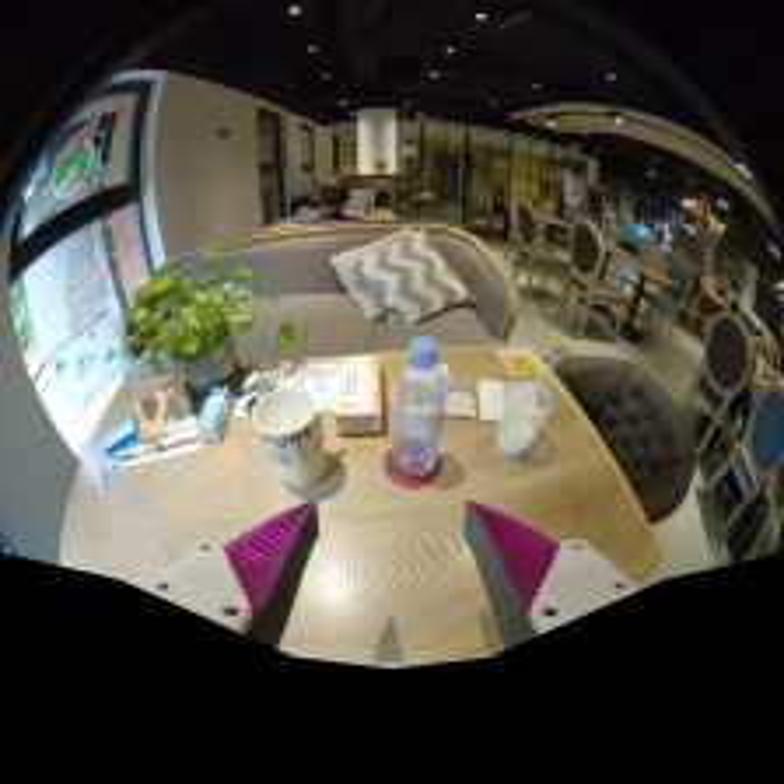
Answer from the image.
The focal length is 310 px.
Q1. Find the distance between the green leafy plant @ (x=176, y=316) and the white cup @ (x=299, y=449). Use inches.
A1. approx. 15 in

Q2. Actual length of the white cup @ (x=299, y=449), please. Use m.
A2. approx. 0.14 m

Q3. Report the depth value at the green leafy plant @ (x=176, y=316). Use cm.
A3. approx. 46 cm

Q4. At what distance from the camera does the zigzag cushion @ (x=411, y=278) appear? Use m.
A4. approx. 1.23 m

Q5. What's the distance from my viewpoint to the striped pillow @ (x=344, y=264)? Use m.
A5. approx. 1.33 m

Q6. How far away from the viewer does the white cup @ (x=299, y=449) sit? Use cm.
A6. approx. 37 cm

